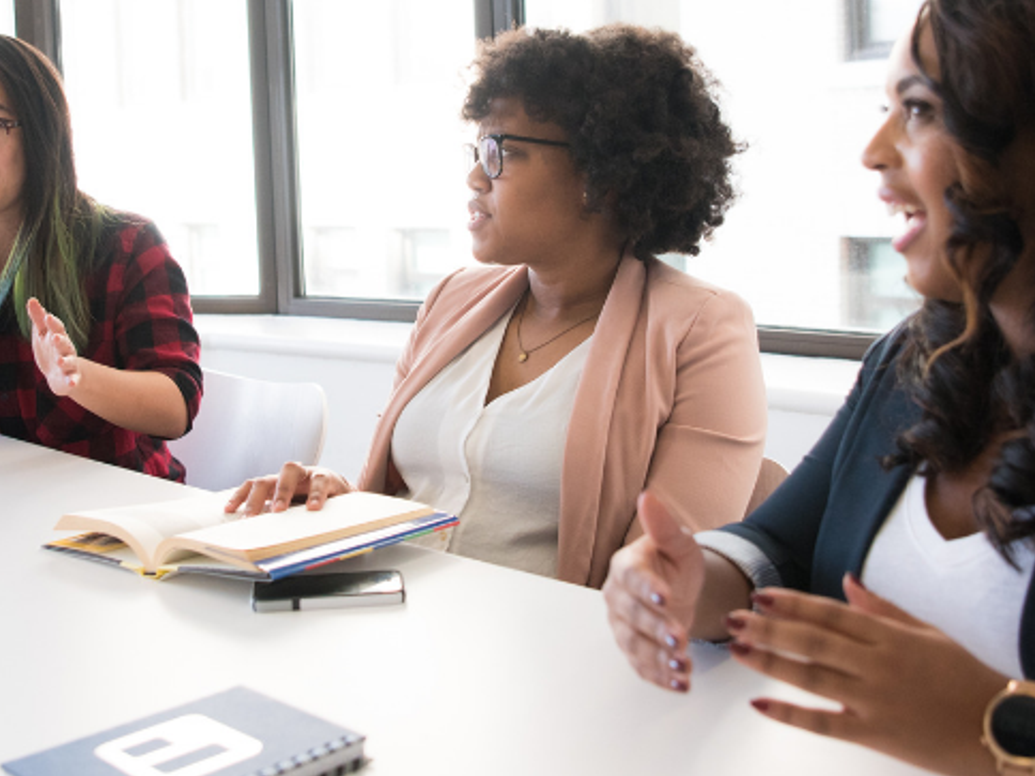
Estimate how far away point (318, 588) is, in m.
1.300
